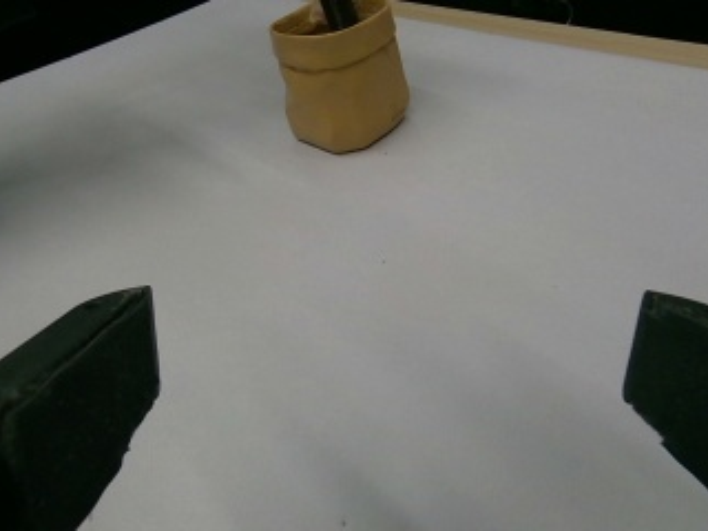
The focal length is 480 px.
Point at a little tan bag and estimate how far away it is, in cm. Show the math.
Location: (341, 65)
Opposite edges: (333, 31), (356, 148)
Apparent span = sqrt((356 - 333)^2 + (148 - 31)^2) = 119 px
Physical span ≈ 7.2 cm
Depth = focal length * physical span / apparent span = 480 * 7.2 / 119 = 29.0 cm
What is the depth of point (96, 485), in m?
0.071
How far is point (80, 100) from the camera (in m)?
0.459
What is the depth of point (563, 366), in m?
0.187
